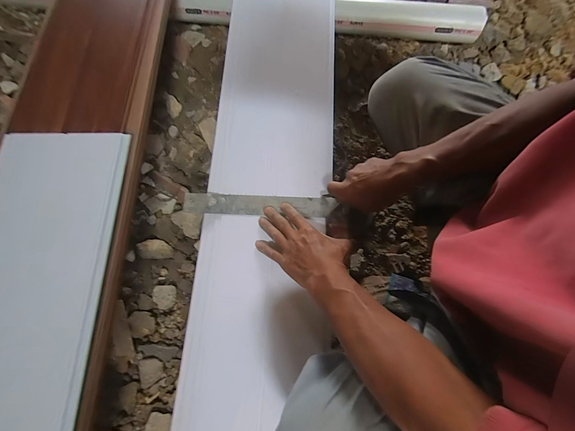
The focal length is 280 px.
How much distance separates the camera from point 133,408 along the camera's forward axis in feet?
1.80

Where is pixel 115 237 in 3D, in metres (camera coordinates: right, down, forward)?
(-0.375, 0.048, 0.610)

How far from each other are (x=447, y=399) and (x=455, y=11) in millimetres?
809

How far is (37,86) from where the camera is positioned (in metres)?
0.48

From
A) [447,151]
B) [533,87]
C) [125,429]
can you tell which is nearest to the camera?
[447,151]

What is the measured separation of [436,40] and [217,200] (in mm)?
700

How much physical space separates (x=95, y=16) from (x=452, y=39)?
2.707 feet

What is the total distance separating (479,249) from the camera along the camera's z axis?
27.9 cm

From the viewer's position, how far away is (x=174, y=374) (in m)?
0.56

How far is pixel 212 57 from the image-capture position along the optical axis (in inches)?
29.48

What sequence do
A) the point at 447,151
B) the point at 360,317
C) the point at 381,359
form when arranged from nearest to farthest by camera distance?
the point at 381,359 → the point at 360,317 → the point at 447,151

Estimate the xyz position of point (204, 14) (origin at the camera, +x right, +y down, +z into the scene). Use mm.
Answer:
(-211, -511, 712)

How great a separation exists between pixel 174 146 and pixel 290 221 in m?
0.38

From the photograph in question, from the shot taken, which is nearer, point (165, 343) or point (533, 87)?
point (165, 343)

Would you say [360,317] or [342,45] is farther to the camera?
[342,45]

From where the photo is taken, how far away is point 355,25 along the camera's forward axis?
2.254 feet

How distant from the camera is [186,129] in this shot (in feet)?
2.29

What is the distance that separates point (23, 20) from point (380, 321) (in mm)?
1219

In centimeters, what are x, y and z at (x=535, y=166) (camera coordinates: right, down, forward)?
(23.3, -4.6, 26.3)

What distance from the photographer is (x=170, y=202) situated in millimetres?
648

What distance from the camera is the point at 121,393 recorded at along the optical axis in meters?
0.55

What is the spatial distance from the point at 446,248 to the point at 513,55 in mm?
719
